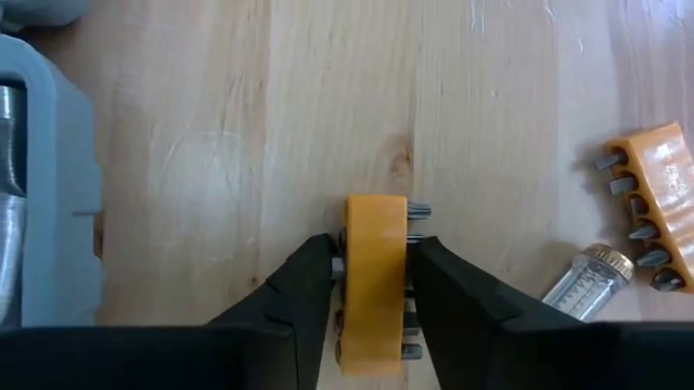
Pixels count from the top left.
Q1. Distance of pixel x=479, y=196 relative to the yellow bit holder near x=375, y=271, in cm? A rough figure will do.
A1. About 4 cm.

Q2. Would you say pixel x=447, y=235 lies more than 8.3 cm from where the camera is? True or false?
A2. True

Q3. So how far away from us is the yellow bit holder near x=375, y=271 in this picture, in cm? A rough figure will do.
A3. I'd estimate 10 cm.

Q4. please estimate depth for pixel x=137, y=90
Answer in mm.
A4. 104 mm, roughly.

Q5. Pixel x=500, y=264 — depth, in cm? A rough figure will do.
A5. It's 11 cm away.

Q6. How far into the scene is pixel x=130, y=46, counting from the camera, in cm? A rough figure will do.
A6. It's roughly 10 cm from the lens.

